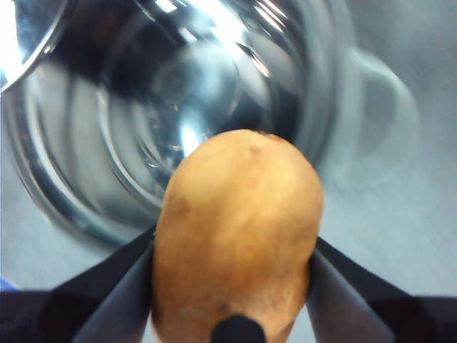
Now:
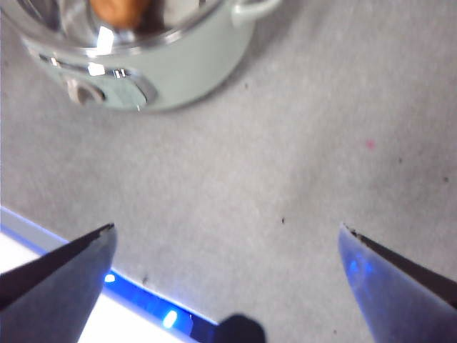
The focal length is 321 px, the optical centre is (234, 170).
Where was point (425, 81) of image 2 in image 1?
out of view
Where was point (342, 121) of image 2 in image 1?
out of view
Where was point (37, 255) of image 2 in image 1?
out of view
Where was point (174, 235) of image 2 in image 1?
out of view
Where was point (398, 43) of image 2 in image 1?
out of view
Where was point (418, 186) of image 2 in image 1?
out of view
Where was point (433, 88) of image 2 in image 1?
out of view
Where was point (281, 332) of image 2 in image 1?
on the gripper
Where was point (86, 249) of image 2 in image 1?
on the gripper
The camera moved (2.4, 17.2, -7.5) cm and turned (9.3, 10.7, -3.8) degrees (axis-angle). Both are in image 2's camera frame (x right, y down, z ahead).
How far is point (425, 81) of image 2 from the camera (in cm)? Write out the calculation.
In image 1: out of view, so can't triangulate
Depth ≈ 38.8 cm
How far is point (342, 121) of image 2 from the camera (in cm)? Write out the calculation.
In image 1: out of view, so can't triangulate
Depth ≈ 38.2 cm
